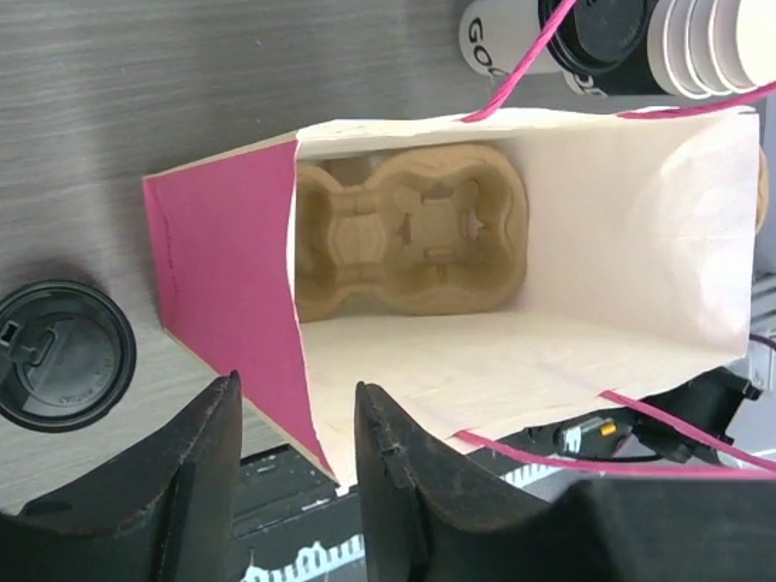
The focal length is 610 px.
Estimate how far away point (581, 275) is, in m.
0.341
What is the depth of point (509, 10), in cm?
42.6
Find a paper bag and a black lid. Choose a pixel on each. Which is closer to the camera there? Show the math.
Paper bag: at (625, 317), depth ≈ 32.1 cm
Black lid: at (57, 337), depth ≈ 37.9 cm
Comparison: 32.1 < 37.9
Answer: paper bag
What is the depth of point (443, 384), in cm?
27.4
